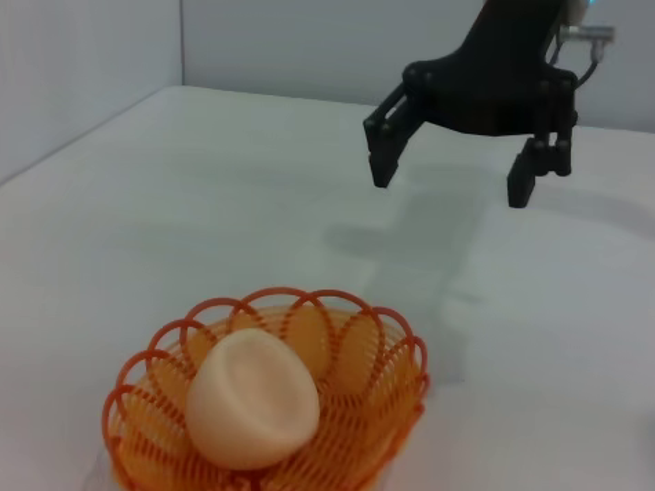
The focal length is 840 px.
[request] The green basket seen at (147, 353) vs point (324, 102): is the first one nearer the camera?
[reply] I don't see a green basket.
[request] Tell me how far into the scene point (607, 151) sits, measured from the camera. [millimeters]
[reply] The camera is 805mm from point (607, 151).
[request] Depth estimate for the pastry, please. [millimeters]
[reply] It's about 347mm away.
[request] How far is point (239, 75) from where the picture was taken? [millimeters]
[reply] About 914mm.
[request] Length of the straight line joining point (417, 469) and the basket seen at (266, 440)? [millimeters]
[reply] Roughly 79mm in a straight line.
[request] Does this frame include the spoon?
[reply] no
